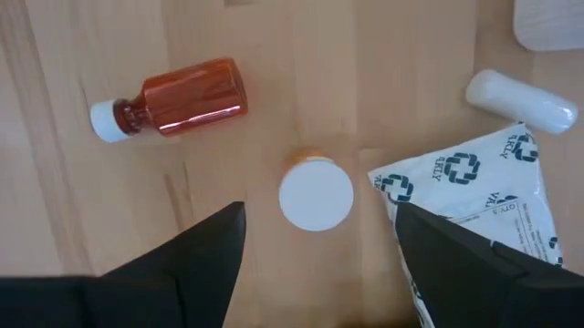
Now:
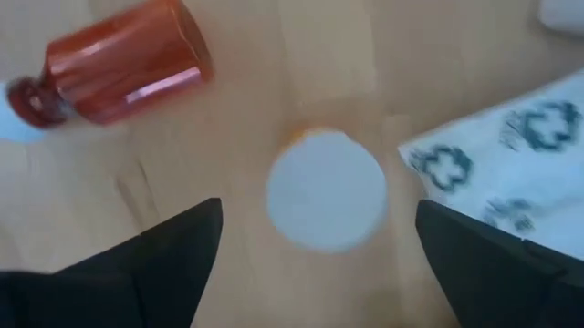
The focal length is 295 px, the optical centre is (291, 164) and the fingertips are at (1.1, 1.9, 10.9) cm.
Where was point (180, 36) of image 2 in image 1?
[232, 84]
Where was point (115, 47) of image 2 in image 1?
[188, 87]
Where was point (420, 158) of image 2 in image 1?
[381, 181]
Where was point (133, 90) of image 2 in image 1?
[194, 115]
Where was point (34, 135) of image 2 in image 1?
[122, 138]
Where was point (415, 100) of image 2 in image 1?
[381, 141]
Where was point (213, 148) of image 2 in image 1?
[239, 160]
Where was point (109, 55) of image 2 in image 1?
[183, 91]
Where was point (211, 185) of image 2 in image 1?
[233, 186]
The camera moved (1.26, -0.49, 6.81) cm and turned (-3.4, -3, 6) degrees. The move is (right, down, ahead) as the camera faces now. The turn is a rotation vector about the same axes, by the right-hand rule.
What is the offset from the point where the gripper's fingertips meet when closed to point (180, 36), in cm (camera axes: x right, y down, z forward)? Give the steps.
Same point in image 1: (232, 84)
Lens distortion: small
With the camera's turn undone = (232, 84) rotated by (3.4, 3, -6) degrees = (238, 72)
Disparity in x = 238 - 180 = 58 px
Pixels from centre = 238 - 291 = -53 px
Depth = (focal length · move right - pixels from centre · move ahead) / disparity = (295 · 1.26 - (-53) · 6.81) / 58 = (371.7 - (-360.93)) / 58 = 732.63 / 58 = 12.6 cm
Right of the camera = (x - centre x) · depth / focal length = (180 - 291) · 12.6 / 295 = -4.7 cm
Down from the camera = (y - centre y) · depth / focal length = (36 - 164) · 12.6 / 295 = -5.5 cm
From the fingertips = (right, down, depth) - fingertips = (-4.7, -5.5, 12.6) - (1.1, 1.9, 10.9) = (-5.8, -7.4, 1.7) cm
If I closed now, would that point be between the fingertips? no
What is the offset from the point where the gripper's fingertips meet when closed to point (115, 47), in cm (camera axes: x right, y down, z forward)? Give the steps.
Same point in image 1: (188, 87)
Lens distortion: small
With the camera's turn undone = (188, 87) rotated by (3.4, 3, -6) degrees = (195, 80)
Disparity in x = 195 - 115 = 80 px
Pixels from centre = 195 - 291 = -96 px
Depth = (focal length · move right - pixels from centre · move ahead) / disparity = (295 · 1.26 - (-96) · 6.81) / 80 = (371.7 - (-653.76)) / 80 = 1025.46 / 80 = 12.8 cm
Right of the camera = (x - centre x) · depth / focal length = (115 - 291) · 12.8 / 295 = -7.6 cm
Down from the camera = (y - centre y) · depth / focal length = (47 - 164) · 12.8 / 295 = -5.1 cm
From the fingertips = (right, down, depth) - fingertips = (-7.6, -5.1, 12.8) - (1.1, 1.9, 10.9) = (-8.7, -7.0, 1.9) cm
If I closed now, would that point be between the fingertips? no
